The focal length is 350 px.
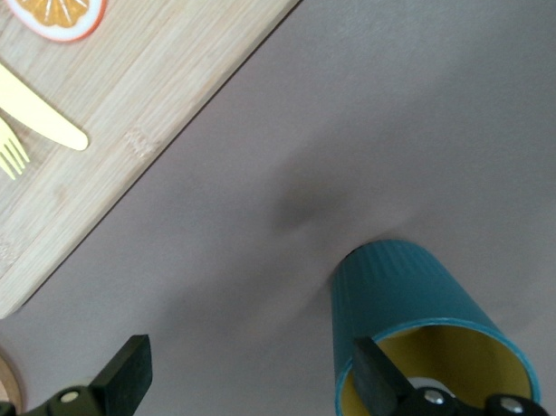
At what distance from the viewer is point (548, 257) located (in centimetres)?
21.5

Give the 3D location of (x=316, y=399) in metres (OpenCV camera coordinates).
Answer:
(0.029, 0.146, 0.264)

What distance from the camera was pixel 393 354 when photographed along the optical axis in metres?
0.22

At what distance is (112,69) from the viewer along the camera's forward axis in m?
0.20

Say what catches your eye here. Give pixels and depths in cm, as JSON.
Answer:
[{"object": "cup", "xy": [411, 306], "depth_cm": 15.2}, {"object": "cutting board", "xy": [139, 111], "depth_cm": 20.2}]

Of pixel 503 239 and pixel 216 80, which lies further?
pixel 503 239

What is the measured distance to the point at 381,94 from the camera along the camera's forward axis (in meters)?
0.20

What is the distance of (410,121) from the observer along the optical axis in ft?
0.67

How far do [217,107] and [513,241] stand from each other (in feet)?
0.66

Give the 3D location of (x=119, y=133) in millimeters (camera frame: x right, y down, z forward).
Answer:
(-94, -44, 207)

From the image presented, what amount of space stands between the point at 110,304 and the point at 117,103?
0.15 meters

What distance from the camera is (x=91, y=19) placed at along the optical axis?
0.19 meters

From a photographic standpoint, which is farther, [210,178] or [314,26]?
[210,178]

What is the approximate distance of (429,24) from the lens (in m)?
0.19

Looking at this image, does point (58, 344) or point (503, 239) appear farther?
point (58, 344)

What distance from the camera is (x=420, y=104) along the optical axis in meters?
0.20

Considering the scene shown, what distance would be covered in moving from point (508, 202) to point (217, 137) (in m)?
0.18

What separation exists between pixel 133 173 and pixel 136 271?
0.08 metres
